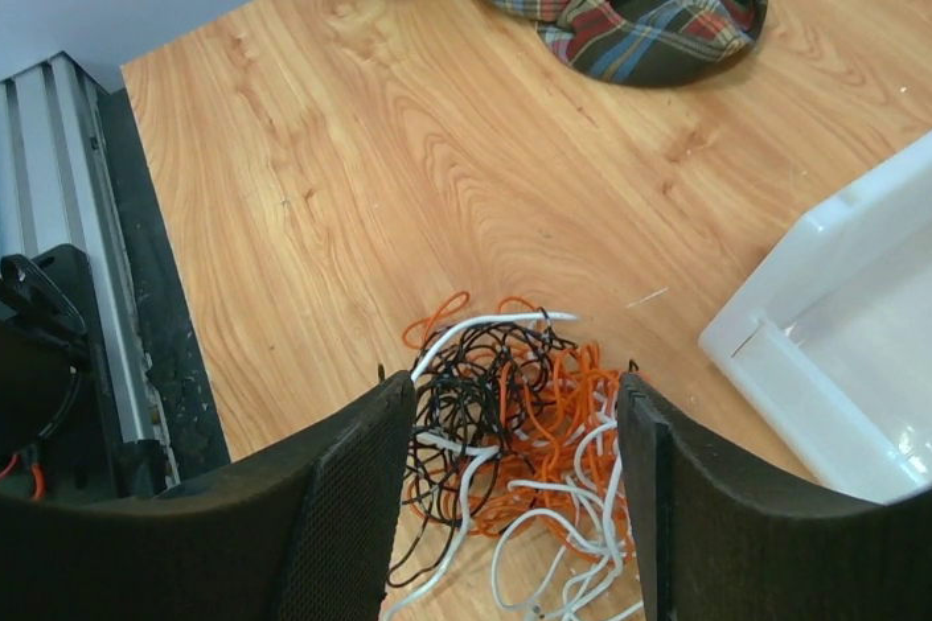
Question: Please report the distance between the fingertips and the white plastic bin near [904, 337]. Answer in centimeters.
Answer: 19.0

